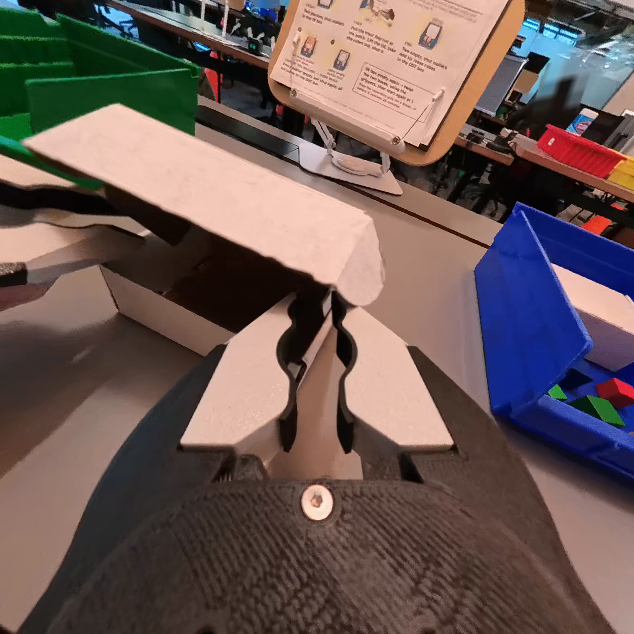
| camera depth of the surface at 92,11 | 2595mm |
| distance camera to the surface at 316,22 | 424mm |
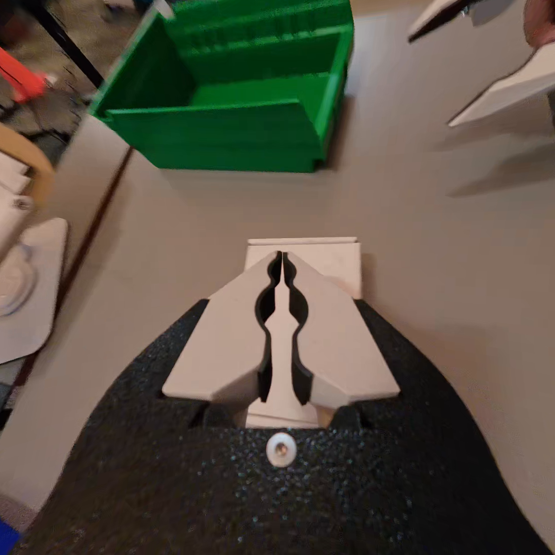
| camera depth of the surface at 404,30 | 375mm |
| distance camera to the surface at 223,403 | 64mm |
